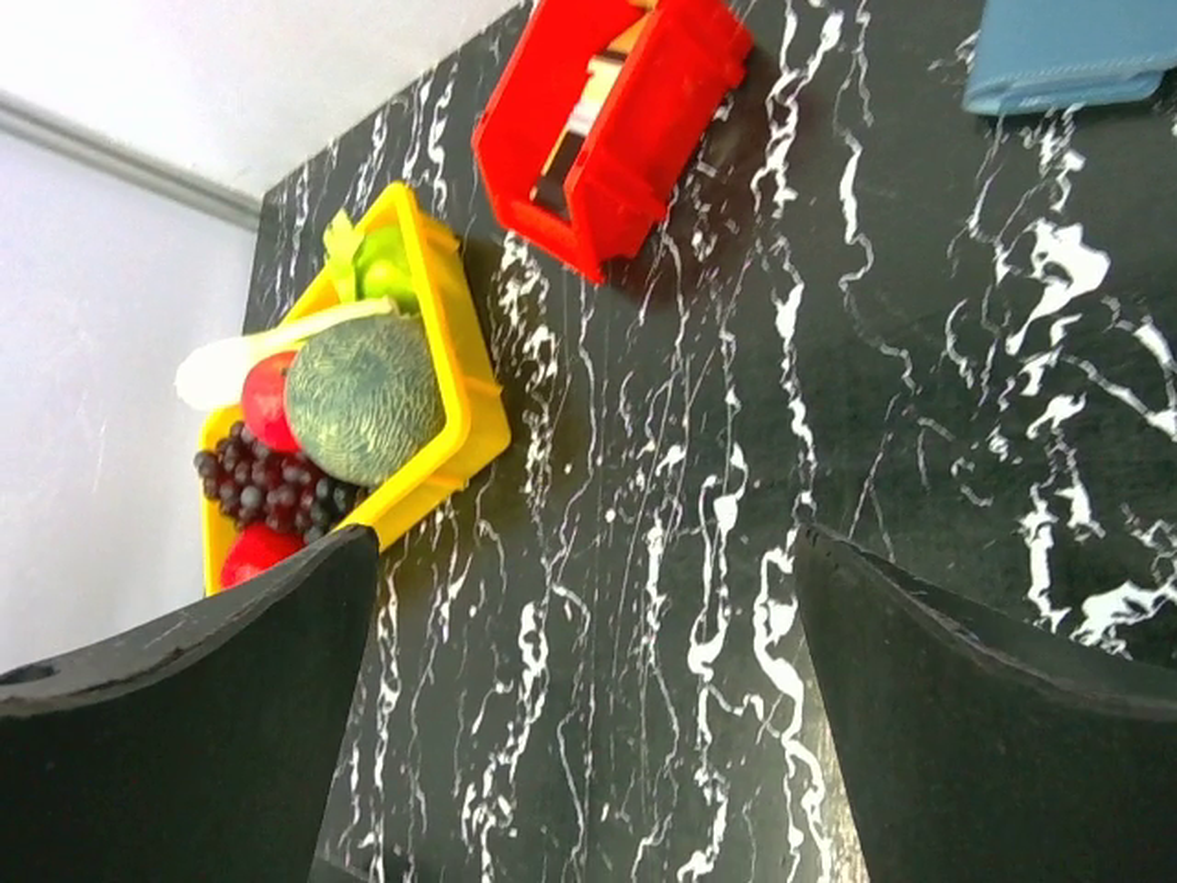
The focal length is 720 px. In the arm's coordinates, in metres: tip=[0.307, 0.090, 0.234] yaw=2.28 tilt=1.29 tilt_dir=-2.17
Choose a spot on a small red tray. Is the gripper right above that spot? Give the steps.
Small red tray: at (685, 63)
Spot straight below the gripper: (936, 611)
Offset right in the picture ≈ -0.069 m
Offset up in the picture ≈ 0.299 m
Picture right, in the arm's axes = (cos(yaw), sin(yaw)) = (cos(2.28), sin(2.28)) = (-0.651, 0.759)
Picture up, in the arm's axes = (-sin(yaw), cos(yaw)) = (-0.759, -0.651)
Move = offset right × picture right + offset up × picture up = -0.069 × (-0.651, 0.759) + 0.299 × (-0.759, -0.651) = (-0.182, -0.247) m
Target = tip + move = (0.307, 0.090) + (-0.182, -0.247) = (0.125, -0.157) m
Length of the move = √((-0.182)² + (-0.247)²) = 0.307 m
Lined up (within 0.02 m)? 0.307 ≥ 0.02, so no
